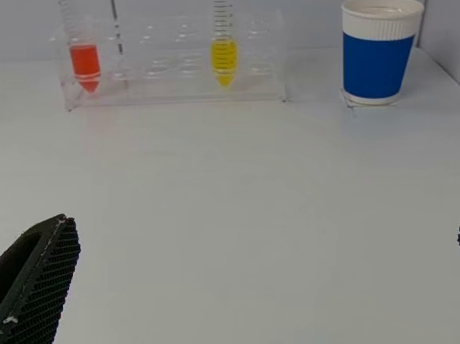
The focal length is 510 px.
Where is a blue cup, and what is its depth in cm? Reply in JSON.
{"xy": [380, 16], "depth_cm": 45.6}
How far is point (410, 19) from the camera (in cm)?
46.0
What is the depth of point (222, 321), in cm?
29.1
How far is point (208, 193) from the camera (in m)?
0.398
